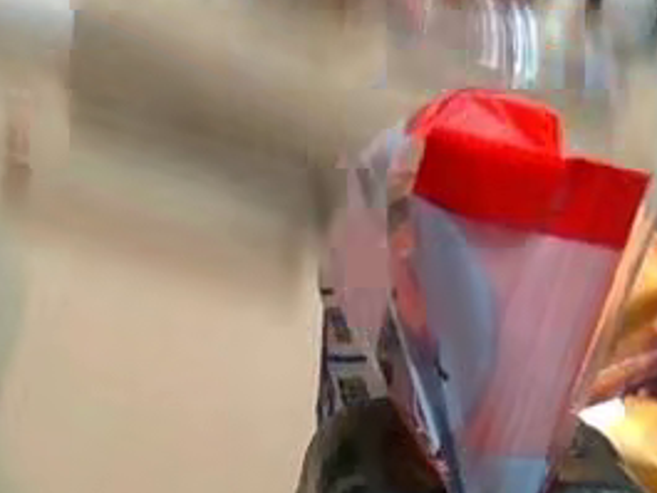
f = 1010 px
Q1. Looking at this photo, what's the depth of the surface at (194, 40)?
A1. The surface at (194, 40) sits about 542 millimeters away.

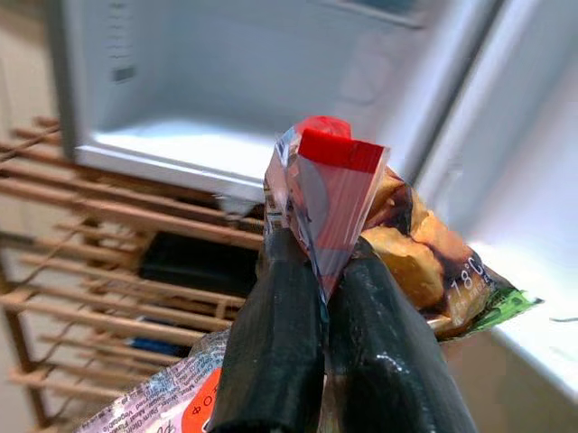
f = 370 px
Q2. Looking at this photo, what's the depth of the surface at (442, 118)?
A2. The surface at (442, 118) sits about 341 millimeters away.

